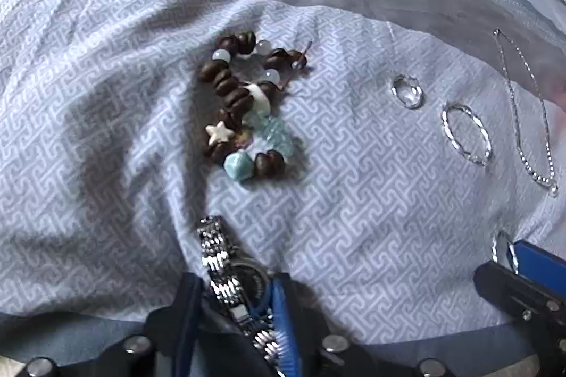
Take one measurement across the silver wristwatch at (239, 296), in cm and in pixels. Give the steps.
Actual size ≈ 1.9 cm
Endpoints: (217, 304), (270, 287)
Size in pixels = √((270 - 217)² + (304 - 287)²) = 56 px
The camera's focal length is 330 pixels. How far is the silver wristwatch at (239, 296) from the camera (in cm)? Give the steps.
Distance = focal length × actual size / size in pixels = 330 × 1.9 / 56 = 11.2 cm
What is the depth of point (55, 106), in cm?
11.2
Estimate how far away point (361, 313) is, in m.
0.11
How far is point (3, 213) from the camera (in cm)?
9.4
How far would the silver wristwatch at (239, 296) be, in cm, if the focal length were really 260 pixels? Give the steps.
Distance = focal length × actual size / size in pixels = 260 × 1.9 / 56 = 8.8 cm
